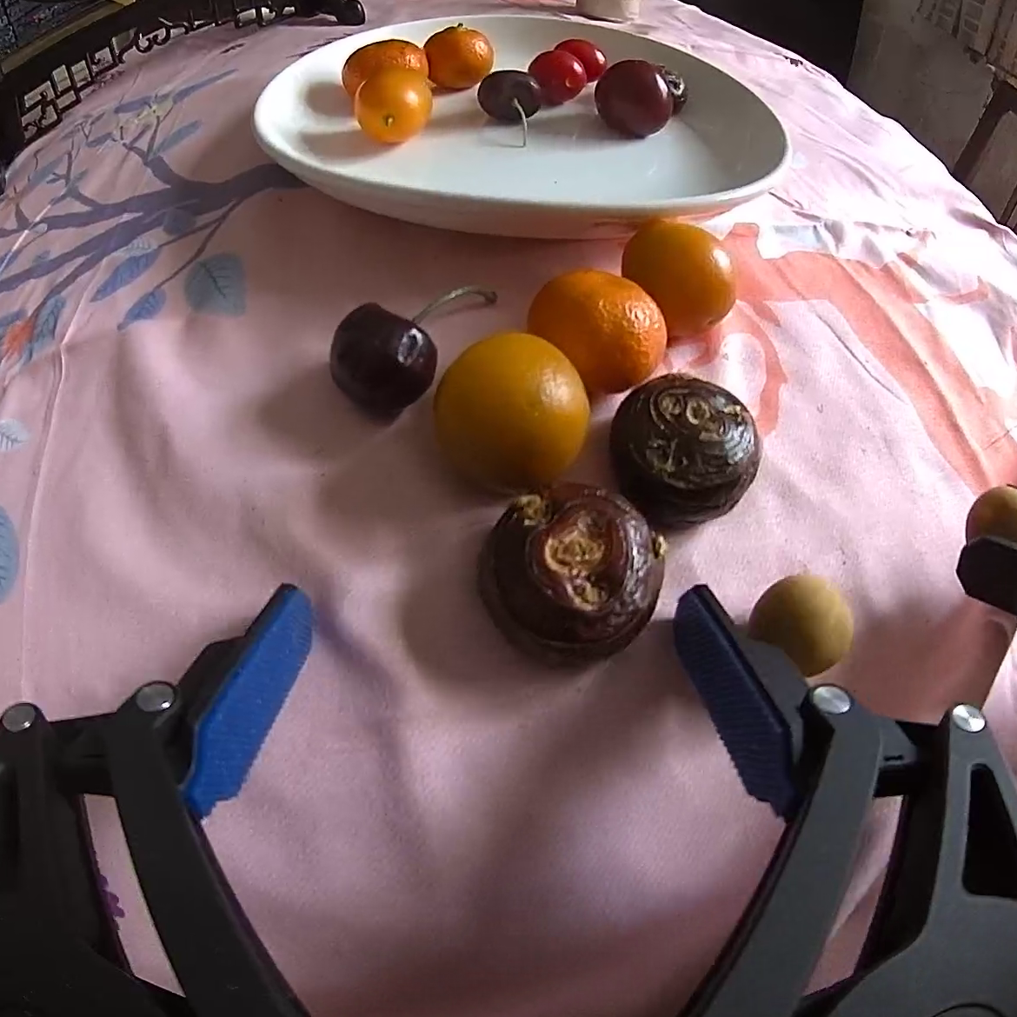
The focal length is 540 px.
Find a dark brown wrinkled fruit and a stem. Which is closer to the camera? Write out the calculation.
Dark brown wrinkled fruit: at (571, 570), depth ≈ 10.5 cm
Stem: at (489, 295), depth ≈ 16.9 cm
Comparison: 10.5 < 16.9
Answer: dark brown wrinkled fruit
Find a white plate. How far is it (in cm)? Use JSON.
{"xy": [581, 182], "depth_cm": 20.2}
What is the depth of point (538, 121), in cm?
23.4
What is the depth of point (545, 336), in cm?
13.5
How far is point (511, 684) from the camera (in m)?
0.109
